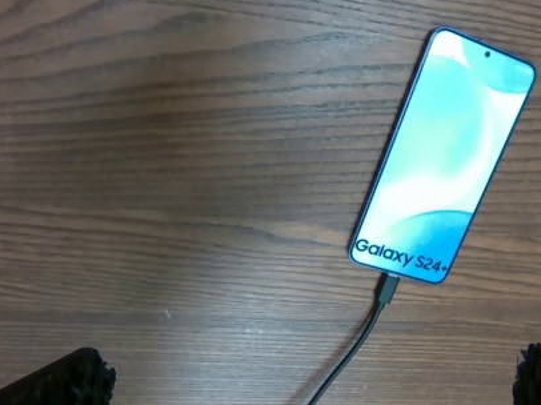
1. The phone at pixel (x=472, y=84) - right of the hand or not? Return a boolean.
True
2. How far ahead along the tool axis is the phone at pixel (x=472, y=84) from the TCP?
8.4in.
